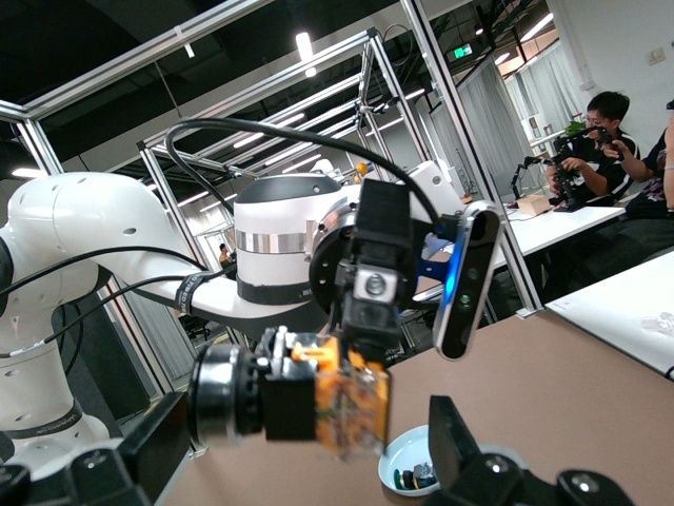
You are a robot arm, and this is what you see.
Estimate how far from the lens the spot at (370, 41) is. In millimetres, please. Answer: The depth is 1809 millimetres.
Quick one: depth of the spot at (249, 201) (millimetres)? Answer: 340 millimetres.
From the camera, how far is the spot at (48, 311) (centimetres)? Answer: Depth: 51.0 centimetres.
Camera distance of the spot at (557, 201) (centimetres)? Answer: The camera is 246.1 centimetres from the spot at (557, 201).
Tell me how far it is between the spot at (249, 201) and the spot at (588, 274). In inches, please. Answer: Just about 85.1 inches.
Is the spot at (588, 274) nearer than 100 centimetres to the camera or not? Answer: no
